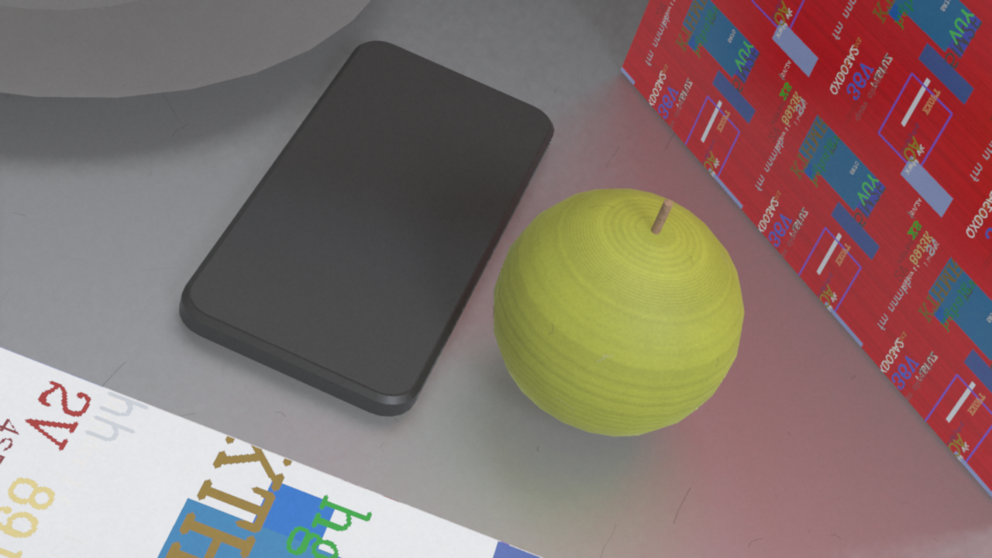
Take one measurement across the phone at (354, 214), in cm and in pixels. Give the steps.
Actual size ≈ 6.9 cm
Opposite edges: (268, 169), (479, 279)
Size in pixels = √((479 - 268)² + (279 - 169)²) = 238 px
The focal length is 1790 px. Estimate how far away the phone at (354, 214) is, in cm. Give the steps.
Distance from the camera = focal length · actual size / size in pixels = 1790 · 6.9 / 238 = 51.9 cm
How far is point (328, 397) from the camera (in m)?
0.47
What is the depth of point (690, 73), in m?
0.57
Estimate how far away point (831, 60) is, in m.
0.52
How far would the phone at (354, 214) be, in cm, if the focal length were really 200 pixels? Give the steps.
Distance from the camera = focal length · actual size / size in pixels = 200 · 6.9 / 238 = 5.8 cm
